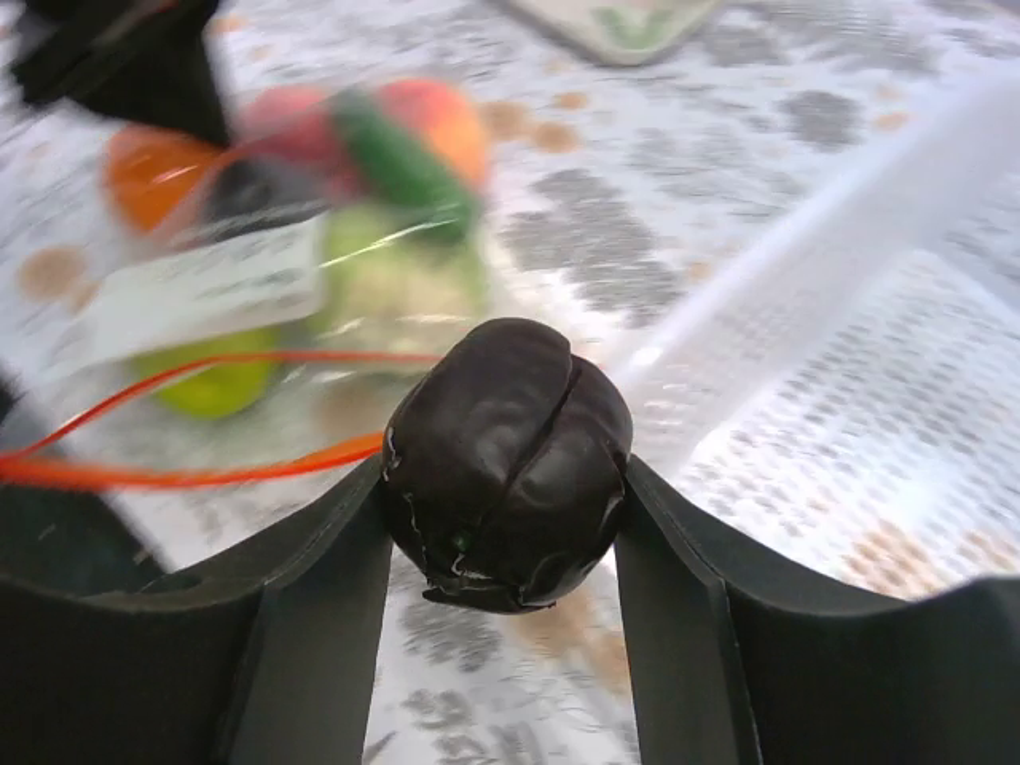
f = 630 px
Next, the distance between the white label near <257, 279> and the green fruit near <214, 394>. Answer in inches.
2.7 in
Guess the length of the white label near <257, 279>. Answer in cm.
My estimate is 11.2 cm.
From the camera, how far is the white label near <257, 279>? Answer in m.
0.265 m from the camera.
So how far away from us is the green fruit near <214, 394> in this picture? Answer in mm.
Its depth is about 300 mm.
